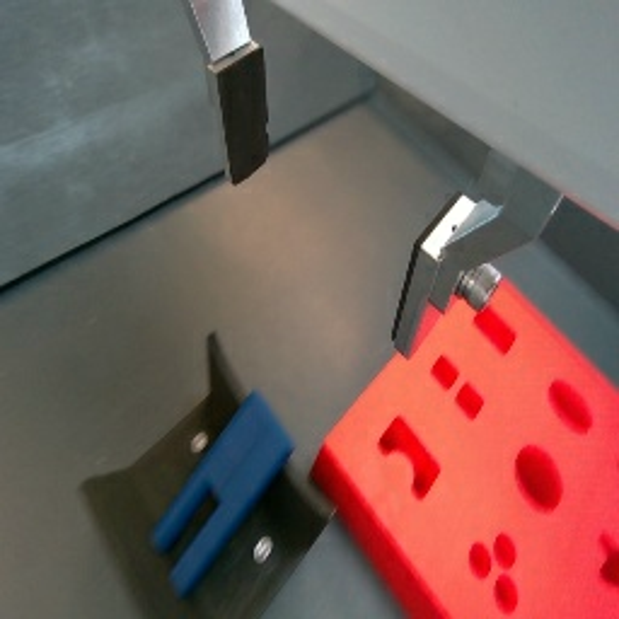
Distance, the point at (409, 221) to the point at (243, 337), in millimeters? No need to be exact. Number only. 239
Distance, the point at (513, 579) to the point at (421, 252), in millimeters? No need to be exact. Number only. 229
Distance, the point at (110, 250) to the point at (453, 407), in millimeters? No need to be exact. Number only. 329
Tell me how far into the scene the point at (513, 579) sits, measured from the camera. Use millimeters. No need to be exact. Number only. 245
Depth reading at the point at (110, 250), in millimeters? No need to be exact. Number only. 365
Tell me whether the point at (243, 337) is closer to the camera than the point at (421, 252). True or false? false
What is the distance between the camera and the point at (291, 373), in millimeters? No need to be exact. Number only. 340
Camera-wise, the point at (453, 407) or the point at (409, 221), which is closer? point at (453, 407)
